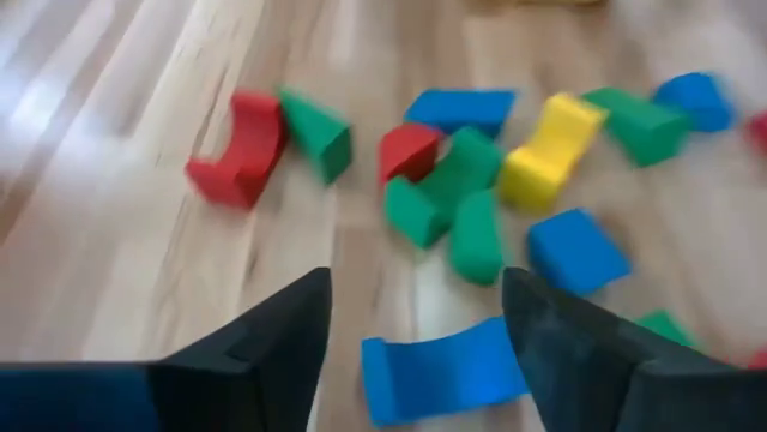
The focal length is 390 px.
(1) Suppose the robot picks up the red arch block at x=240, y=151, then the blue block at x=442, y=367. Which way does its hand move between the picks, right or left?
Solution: right
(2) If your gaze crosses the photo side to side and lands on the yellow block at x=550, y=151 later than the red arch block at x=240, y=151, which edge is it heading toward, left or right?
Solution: right
